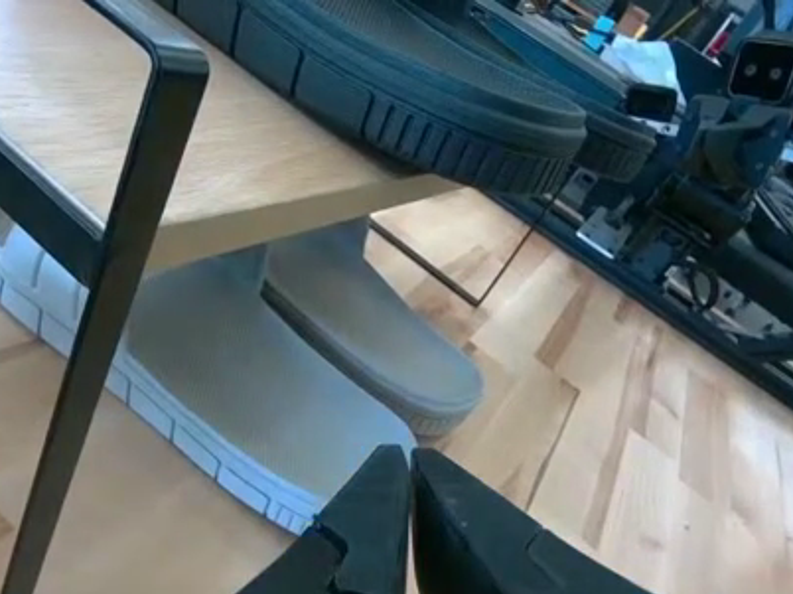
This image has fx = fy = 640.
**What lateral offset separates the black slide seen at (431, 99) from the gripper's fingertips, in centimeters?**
For the black slide seen at (431, 99): 1.1 centimeters to the right.

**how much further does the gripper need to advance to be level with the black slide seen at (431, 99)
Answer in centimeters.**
Approximately 9.1 centimeters.

